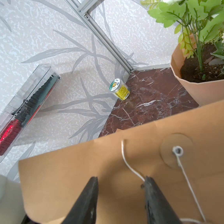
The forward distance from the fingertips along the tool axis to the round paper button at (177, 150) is 0.3 inches.
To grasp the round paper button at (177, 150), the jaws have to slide right.
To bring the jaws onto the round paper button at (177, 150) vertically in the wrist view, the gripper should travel 0.8 inches up.
